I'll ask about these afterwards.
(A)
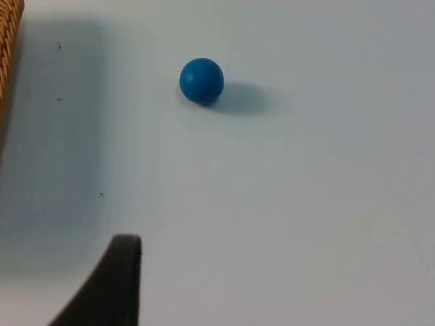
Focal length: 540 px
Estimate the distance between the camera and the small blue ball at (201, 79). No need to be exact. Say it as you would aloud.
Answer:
forty-nine centimetres
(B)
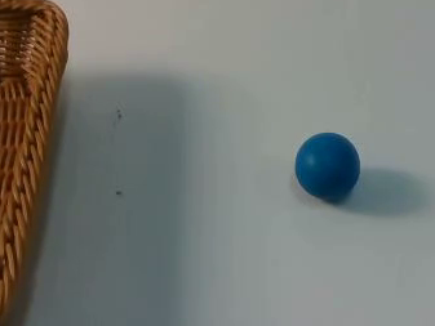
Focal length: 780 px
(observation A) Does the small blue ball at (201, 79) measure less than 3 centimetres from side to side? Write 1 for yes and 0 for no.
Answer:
0
